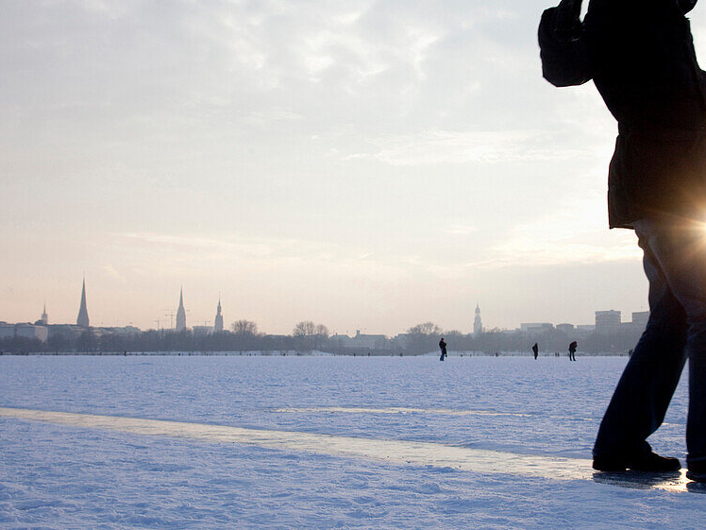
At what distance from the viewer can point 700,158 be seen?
11.8ft

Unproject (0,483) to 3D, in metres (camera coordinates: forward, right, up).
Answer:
(3.44, -1.66, -1.03)

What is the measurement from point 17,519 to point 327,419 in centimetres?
414

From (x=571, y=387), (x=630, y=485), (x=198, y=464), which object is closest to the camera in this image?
(x=630, y=485)

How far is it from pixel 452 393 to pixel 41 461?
25.6 ft

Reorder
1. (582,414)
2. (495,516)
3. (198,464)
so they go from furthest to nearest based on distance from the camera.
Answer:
1. (582,414)
2. (198,464)
3. (495,516)

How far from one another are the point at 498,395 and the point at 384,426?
4.96 m

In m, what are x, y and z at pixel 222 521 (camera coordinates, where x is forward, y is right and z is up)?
(2.63, -0.47, -0.93)

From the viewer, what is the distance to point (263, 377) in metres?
17.4

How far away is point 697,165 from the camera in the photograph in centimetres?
357

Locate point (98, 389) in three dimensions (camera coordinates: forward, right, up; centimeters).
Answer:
(1212, -422, -207)

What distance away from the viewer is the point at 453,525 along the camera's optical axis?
249 centimetres

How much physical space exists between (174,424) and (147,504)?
3358 millimetres

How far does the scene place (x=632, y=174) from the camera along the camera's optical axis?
3662mm

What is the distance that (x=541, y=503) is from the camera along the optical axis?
2.85 meters

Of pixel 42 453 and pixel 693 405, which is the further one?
pixel 42 453

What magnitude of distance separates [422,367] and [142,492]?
27783 millimetres

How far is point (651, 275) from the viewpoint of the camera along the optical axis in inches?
154

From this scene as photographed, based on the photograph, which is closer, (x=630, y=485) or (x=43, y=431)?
(x=630, y=485)

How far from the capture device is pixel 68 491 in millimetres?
3213

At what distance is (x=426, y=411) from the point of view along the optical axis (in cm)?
768

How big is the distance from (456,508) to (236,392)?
868cm

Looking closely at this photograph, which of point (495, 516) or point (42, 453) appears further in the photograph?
point (42, 453)
